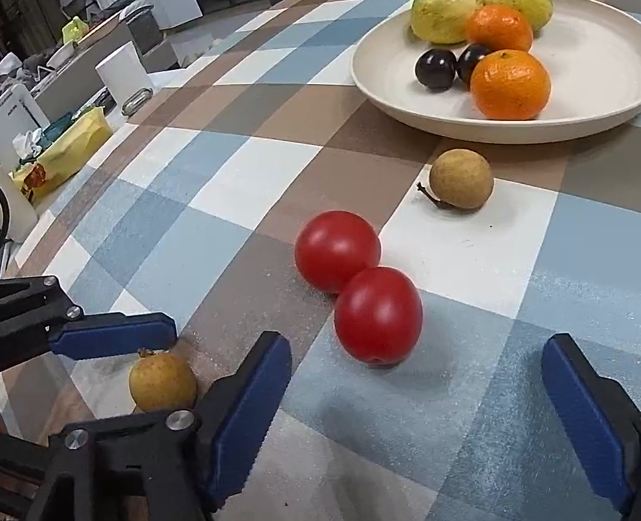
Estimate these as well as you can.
Prompt: For this image, determine the depth of the tomato at [377, 324]. Answer in a sentence.
Response: The depth is 0.12 metres.

Prompt: Let me check the distance from the tomato at [377, 324] to the point at [317, 13]. Tell me briefly.
Response: Around 0.41 metres.

Prompt: Checking: how far is the point at [266, 200] from my camera right now? Tell me briefly.
Response: Somewhere near 0.21 metres.

Prompt: Which object has the greater depth, the point at [317, 13] or the point at [458, 408]? Tell me briefly.
Response: Farther: the point at [317, 13]

Prompt: Which one's nearer, the point at [356, 395] or the point at [556, 101]? Tell me briefly.
Response: The point at [356, 395], it seems.

Prompt: How far off is the point at [498, 164] from whoever took this picture? Tell me briefly.
Response: Maybe 0.17 metres.

